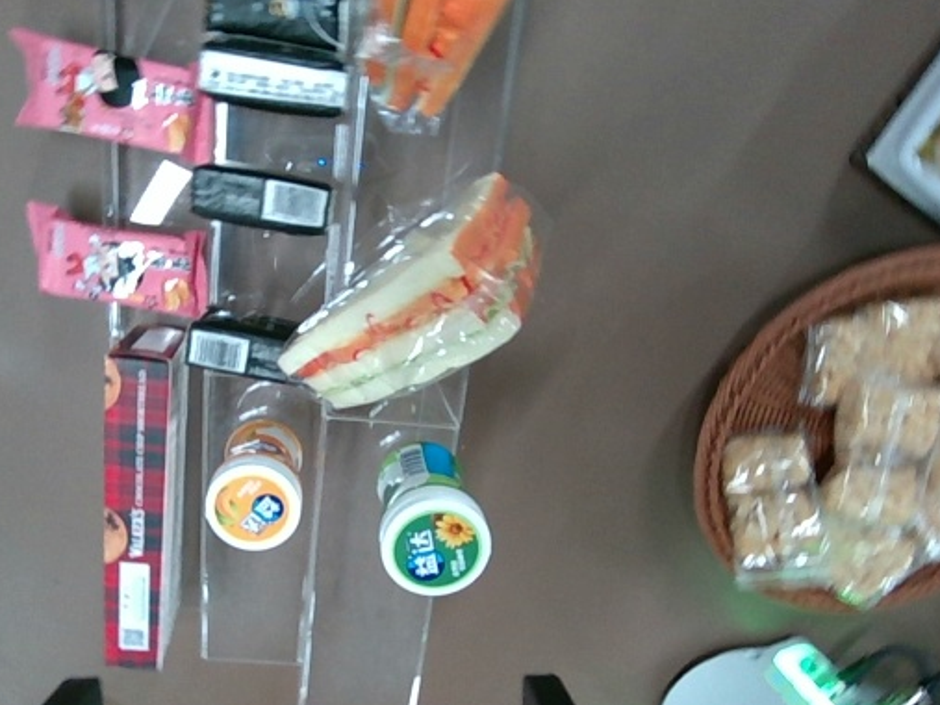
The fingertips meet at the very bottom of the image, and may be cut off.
(1) Required end-effector translation to the longer pale sandwich seen at 416,307? Answer in a sentence.
Solution: 0.031 meters to the right, 0.088 meters up and 0.161 meters forward to get there.
